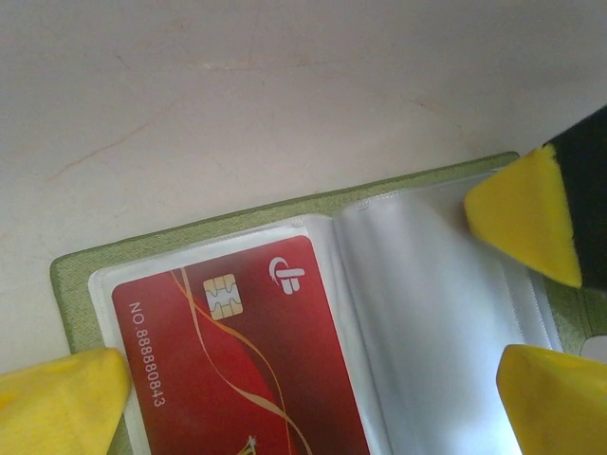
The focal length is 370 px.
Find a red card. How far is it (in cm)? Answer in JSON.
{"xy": [237, 364], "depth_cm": 10.0}
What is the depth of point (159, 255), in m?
0.102
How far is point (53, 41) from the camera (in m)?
0.099
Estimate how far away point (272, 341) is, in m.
0.104
